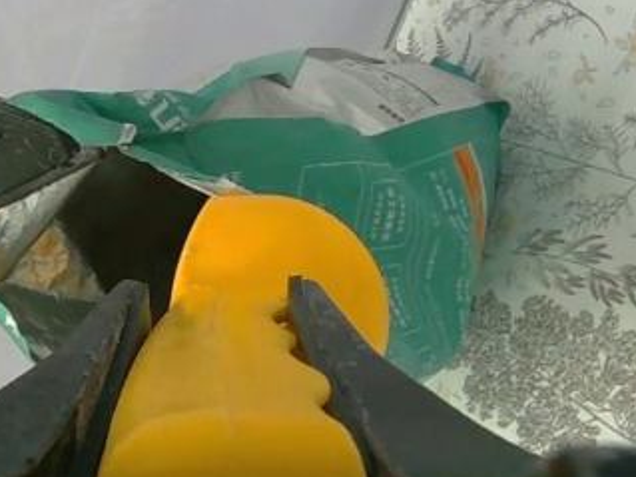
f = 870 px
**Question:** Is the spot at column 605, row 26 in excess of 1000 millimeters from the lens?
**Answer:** no

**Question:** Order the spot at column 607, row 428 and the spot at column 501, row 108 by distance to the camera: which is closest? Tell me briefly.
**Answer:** That's the spot at column 607, row 428.

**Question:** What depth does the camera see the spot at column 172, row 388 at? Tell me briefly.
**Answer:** Roughly 89 millimeters from the viewpoint.

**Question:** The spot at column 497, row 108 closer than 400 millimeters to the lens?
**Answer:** no

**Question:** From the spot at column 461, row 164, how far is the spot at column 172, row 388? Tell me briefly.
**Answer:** 385 millimeters or so.

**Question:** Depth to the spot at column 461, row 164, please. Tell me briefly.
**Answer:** About 460 millimeters.

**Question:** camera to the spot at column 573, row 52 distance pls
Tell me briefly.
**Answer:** That's 540 millimeters.

